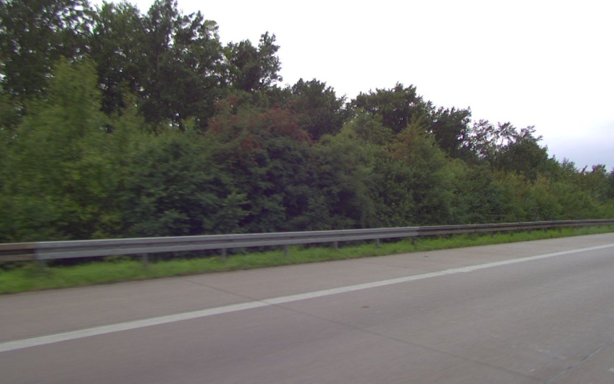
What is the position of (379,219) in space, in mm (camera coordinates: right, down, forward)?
(3449, 1250, 21972)

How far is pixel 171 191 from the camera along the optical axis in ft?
42.4

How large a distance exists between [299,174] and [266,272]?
7992mm

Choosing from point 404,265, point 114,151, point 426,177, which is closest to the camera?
point 404,265

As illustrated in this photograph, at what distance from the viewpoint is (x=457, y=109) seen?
72.8m

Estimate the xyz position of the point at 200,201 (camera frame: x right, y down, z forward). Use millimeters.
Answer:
(-3148, 273, 13332)

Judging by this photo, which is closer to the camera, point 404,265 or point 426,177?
point 404,265

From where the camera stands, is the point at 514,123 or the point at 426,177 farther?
the point at 514,123

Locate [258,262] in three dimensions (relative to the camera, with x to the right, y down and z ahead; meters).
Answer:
(-1.17, 1.63, 10.83)

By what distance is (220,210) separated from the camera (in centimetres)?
1417

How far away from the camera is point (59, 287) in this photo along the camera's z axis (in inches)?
298

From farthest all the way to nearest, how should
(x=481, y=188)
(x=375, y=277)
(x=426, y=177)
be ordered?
(x=481, y=188) → (x=426, y=177) → (x=375, y=277)

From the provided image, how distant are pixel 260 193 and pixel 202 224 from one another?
5.00 m

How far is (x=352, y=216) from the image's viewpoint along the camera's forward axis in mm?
19398

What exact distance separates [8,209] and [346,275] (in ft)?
26.1

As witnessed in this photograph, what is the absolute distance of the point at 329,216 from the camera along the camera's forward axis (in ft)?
59.1

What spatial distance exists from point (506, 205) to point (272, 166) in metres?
17.3

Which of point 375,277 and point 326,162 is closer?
point 375,277

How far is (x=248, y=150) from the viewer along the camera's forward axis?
52.3 ft

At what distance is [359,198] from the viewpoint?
1832cm

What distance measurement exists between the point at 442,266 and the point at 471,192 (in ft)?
54.0

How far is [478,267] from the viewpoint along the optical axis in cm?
1107

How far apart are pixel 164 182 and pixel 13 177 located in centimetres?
490
